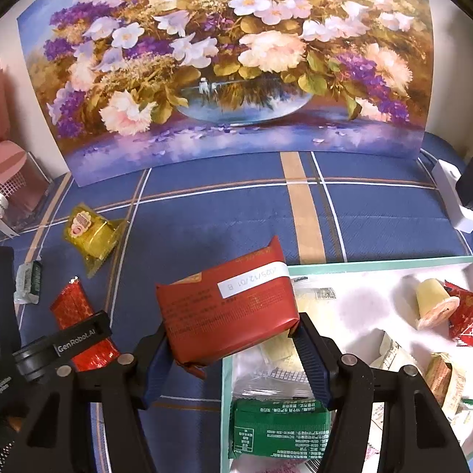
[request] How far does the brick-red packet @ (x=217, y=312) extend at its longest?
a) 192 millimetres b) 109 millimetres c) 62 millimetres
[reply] c) 62 millimetres
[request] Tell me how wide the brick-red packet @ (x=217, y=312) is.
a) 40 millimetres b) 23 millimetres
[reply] a) 40 millimetres
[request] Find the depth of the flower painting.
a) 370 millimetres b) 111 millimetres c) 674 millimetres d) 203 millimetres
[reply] d) 203 millimetres
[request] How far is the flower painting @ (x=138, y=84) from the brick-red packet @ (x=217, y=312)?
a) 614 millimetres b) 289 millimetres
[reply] b) 289 millimetres
